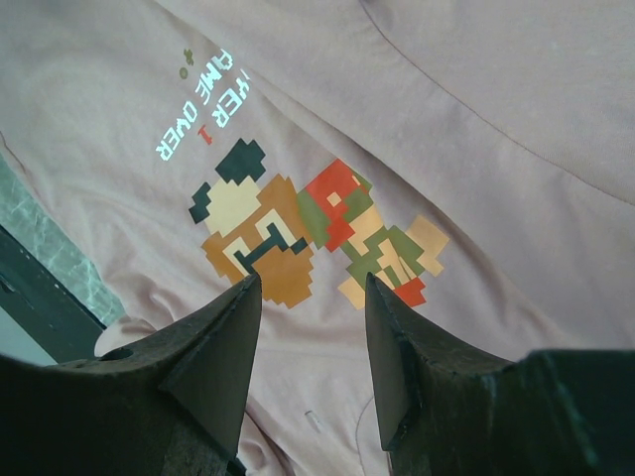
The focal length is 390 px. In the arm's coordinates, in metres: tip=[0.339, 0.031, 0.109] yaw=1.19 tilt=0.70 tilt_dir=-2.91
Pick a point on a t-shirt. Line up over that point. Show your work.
T-shirt: pixel (208, 144)
Where the gripper would land: (389, 220)
Offset right in the picture ≈ -0.133 m
Offset up in the picture ≈ 0.039 m
Picture right, in the arm's axes = (cos(yaw), sin(yaw)) = (cos(1.19), sin(1.19)) = (0.372, 0.928)
Picture up, in the arm's axes = (-sin(yaw), cos(yaw)) = (-0.928, 0.372)
Move = offset right · picture right + offset up · picture up = -0.133 · (0.372, 0.928) + 0.039 · (-0.928, 0.372) = (-0.086, -0.109) m
Goal = tip + move = (0.339, 0.031) + (-0.086, -0.109) = (0.253, -0.078) m
Distance to move = √((-0.086)² + (-0.109)²) = 0.139 m
Lined up to begin with (within 0.02 m)? 0.139 ≥ 0.02, so no
